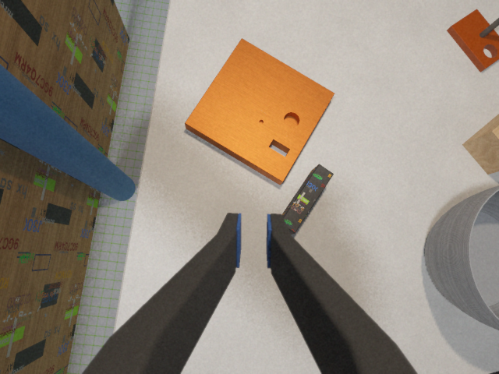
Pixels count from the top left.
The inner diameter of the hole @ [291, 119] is 0.7 in.
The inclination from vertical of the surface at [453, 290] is 7 deg.
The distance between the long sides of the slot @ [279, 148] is 0.4 in.
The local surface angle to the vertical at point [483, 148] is 0 deg.
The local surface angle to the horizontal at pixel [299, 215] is 0 deg.
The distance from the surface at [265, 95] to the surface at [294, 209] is 5.3 in.
